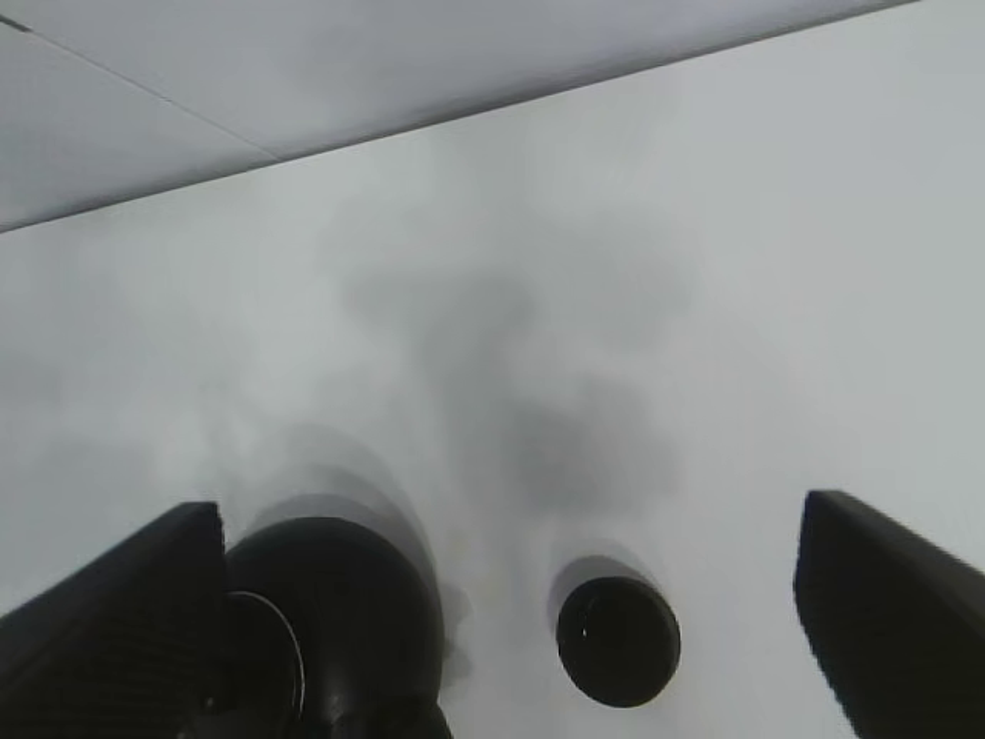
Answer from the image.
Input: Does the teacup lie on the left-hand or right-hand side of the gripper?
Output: Right
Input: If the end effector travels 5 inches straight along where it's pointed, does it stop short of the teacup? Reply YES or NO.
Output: YES
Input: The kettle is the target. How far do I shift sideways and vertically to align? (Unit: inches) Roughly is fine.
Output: Left: 3 inches, down: 6 inches
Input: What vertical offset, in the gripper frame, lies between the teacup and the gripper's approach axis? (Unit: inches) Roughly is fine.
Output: Down: 6 inches
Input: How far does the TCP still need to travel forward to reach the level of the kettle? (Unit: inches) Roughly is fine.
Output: 6 inches
